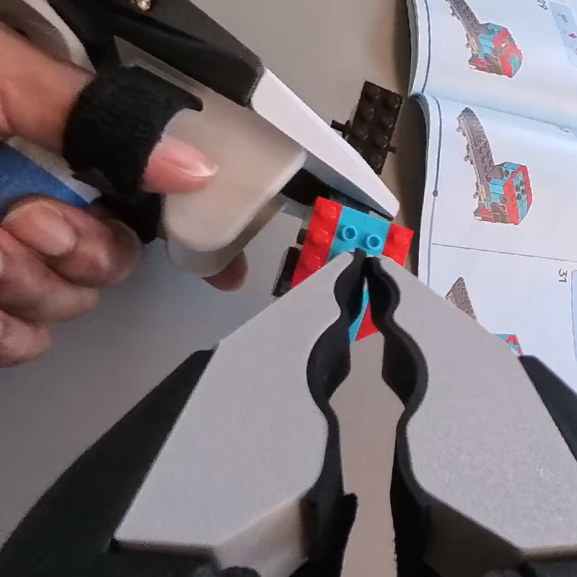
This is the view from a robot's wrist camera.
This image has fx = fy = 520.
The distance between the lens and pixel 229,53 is 15.7 cm.
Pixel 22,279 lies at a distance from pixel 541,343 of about 24.8 cm.
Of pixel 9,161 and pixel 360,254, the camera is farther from pixel 9,161.
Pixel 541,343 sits 27.3 cm from the camera.
